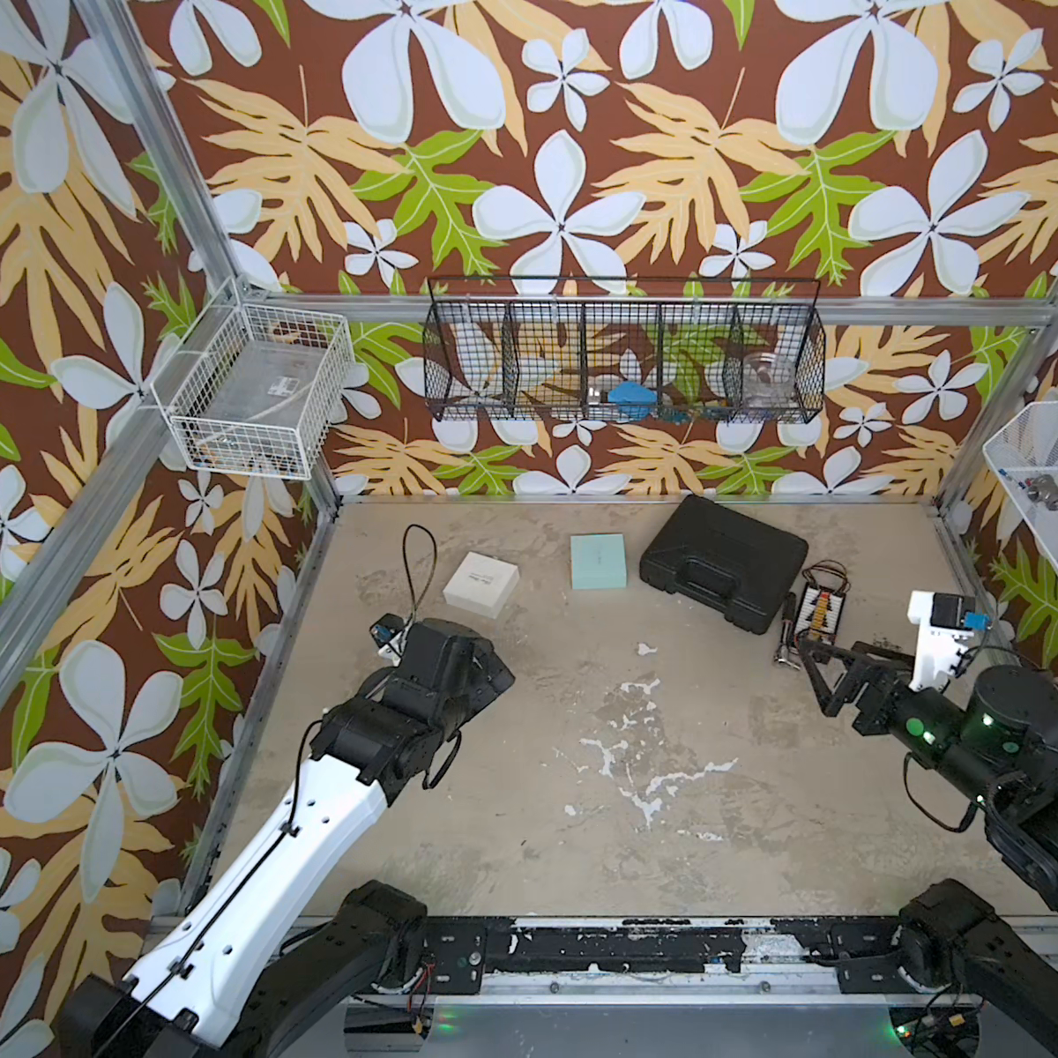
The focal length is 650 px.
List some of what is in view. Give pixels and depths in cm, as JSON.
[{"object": "black plastic tool case", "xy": [744, 567], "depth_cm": 106.4}, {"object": "white wire basket", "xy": [257, 391], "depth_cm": 86.7}, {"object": "blue object in basket", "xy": [632, 400], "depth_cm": 95.6}, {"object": "black wire basket", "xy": [586, 348], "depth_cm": 99.0}, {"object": "dark small object in basket", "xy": [1043, 488], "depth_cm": 87.5}]
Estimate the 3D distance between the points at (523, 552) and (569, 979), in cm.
65.8
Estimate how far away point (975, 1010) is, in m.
0.724
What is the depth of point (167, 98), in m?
0.761
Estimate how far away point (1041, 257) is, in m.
0.911
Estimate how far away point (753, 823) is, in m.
0.861
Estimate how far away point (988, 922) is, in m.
0.650
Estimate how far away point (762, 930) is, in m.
0.787
